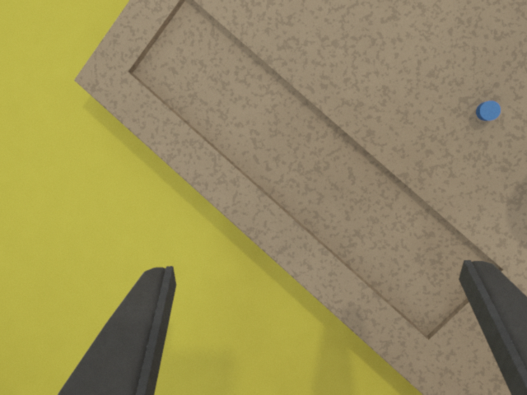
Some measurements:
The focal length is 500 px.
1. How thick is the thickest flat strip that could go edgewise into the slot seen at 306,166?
38mm.
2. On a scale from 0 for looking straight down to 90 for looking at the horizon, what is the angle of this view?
14 deg.
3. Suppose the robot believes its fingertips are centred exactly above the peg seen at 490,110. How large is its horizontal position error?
63mm.
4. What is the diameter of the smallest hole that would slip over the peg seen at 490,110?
7mm.
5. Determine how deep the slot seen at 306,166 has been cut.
4mm.
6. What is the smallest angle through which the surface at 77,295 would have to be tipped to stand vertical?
90 deg.
